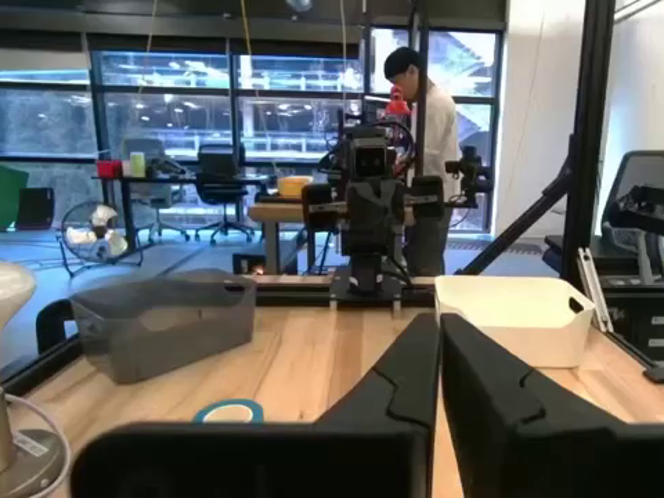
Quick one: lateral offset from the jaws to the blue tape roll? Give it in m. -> left 0.191
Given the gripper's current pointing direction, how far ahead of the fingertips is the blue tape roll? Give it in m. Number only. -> 0.284
